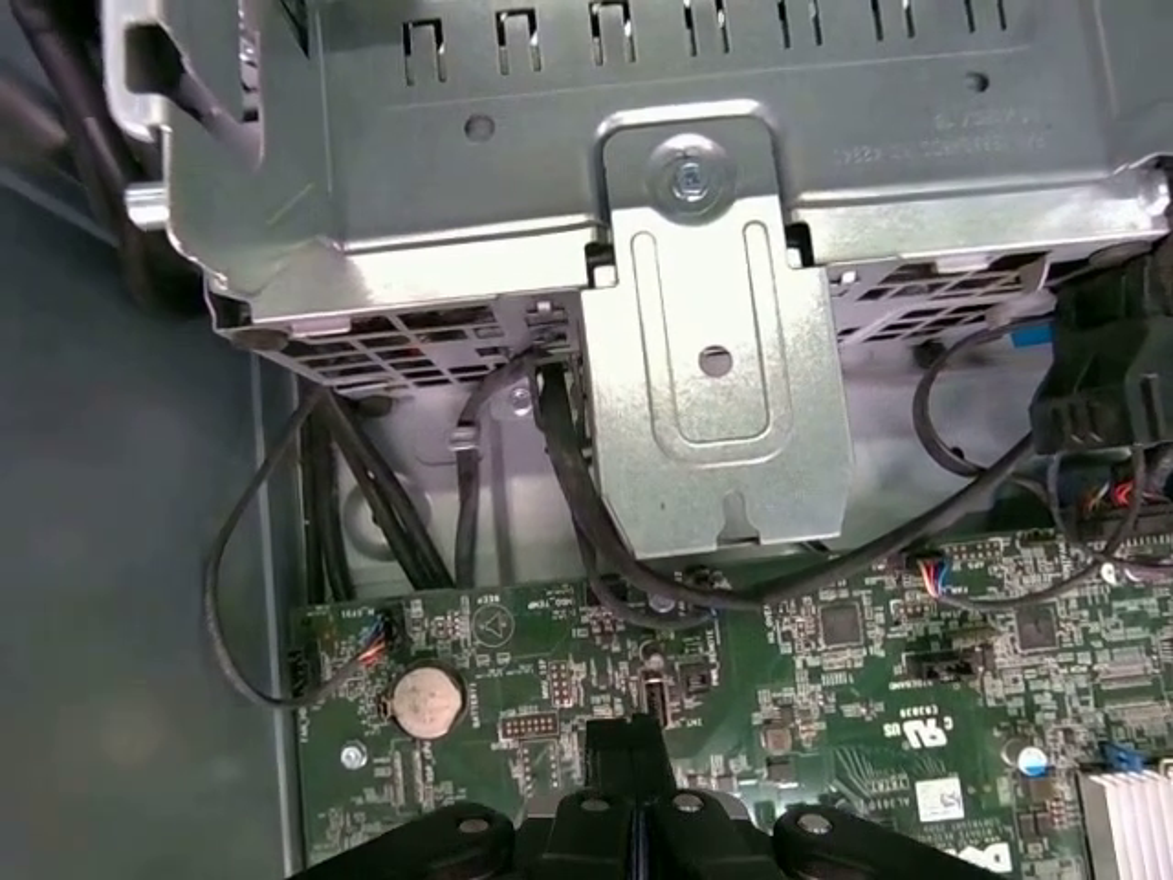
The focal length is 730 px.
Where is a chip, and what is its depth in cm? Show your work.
Location: (1036, 624)
Endpoints: (1034, 607), (1040, 650)
Size in the image = sqrt((1040 - 1034)**2 + (650 - 607)**2) = 43 px
Real size ~ 1.3 cm
Distance from the camera = focal length * real size / size in the image = 730 * 1.3 / 43 = 22.1 cm
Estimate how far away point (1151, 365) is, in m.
0.145
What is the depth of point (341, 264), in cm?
14.3
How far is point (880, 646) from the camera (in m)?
0.214
